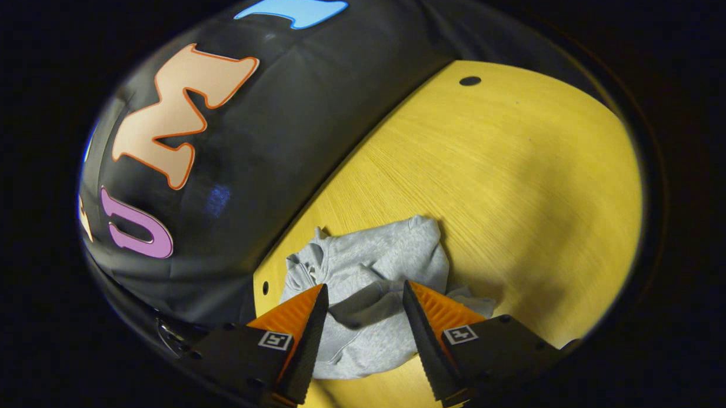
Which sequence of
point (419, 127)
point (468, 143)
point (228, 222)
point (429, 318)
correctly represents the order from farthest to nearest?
point (228, 222)
point (419, 127)
point (468, 143)
point (429, 318)

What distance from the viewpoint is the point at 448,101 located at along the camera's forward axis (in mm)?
317

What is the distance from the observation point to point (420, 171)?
29.8 centimetres

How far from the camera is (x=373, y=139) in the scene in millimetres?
442

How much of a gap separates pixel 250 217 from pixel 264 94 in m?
0.34

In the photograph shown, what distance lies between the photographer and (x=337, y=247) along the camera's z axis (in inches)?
11.90

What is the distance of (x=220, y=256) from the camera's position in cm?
46.2

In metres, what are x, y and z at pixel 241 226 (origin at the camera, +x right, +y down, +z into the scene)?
(-0.332, 0.068, 0.437)

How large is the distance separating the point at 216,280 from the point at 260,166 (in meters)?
0.54

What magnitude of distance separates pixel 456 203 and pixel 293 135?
33.0cm

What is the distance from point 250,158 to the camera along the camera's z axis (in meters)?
0.34

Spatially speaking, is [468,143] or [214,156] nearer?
[468,143]

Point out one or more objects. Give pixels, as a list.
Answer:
- sleeve (367,296)

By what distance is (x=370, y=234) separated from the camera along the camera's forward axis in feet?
0.92

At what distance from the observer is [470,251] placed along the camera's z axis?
0.19 meters

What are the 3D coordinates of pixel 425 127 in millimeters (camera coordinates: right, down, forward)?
(124, -175, 335)

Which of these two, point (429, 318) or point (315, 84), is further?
point (315, 84)

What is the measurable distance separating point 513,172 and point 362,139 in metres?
0.37
